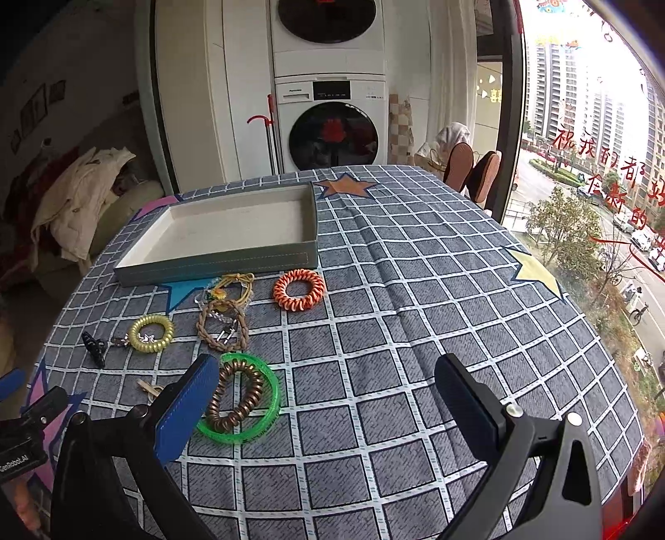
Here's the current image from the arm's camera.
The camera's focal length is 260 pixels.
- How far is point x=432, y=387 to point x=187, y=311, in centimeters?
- About 24.9 centimeters
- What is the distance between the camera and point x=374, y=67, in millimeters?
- About 968 millimeters
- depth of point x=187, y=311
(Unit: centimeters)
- About 24.8 centimeters
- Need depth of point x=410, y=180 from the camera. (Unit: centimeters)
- About 52.7 centimeters
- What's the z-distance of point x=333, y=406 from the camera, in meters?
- About 0.169 meters
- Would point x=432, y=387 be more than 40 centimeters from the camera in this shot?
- No
